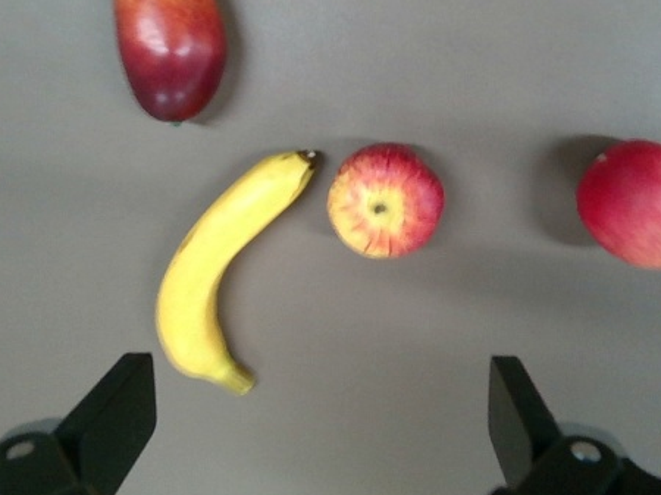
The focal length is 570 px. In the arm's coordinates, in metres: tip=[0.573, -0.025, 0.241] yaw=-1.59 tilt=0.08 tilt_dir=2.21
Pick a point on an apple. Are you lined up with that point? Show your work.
Apple: pixel (387, 194)
Spot straight below the gripper: (358, 233)
Gap right in the picture ≈ 0.017 m
Gap up in the picture ≈ 0.023 m
Picture right, in the arm's axes = (cos(yaw), sin(yaw)) = (cos(-1.59), sin(-1.59)) = (-0.019, -1.000)
Picture up, in the arm's axes = (-sin(yaw), cos(yaw)) = (1.000, -0.019)
Move = gap right × picture right + gap up × picture up = 0.017 × (-0.019, -1.000) + 0.023 × (1.000, -0.019) = (0.023, -0.017) m
New position = tip + move = (0.573, -0.025) + (0.023, -0.017) = (0.596, -0.042) m
Distance to move = √(0.023² + (-0.017)²) = 0.029 m
Lined up (within 0.02 m)? 0.029 ≥ 0.02, so no
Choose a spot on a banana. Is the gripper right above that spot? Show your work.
Banana: pixel (191, 334)
Spot straight below the gripper: (358, 233)
Gap right in the picture ≈ -0.121 m
Gap up in the picture ≈ -0.081 m
Picture right, in the arm's axes = (cos(yaw), sin(yaw)) = (cos(-1.59), sin(-1.59)) = (-0.019, -1.000)
Picture up, in the arm's axes = (-sin(yaw), cos(yaw)) = (1.000, -0.019)
Move = gap right × picture right + gap up × picture up = -0.121 × (-0.019, -1.000) + (-0.081) × (1.000, -0.019) = (-0.079, 0.123) m
New position = tip + move = (0.573, -0.025) + (-0.079, 0.123) = (0.494, 0.098) m
Distance to move = √((-0.079)² + 0.123²) = 0.146 m
Lined up (within 0.02 m)? 0.146 ≥ 0.02, so no
